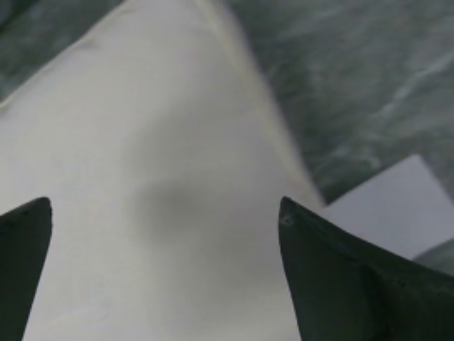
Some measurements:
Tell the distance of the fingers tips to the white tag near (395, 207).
158 millimeters
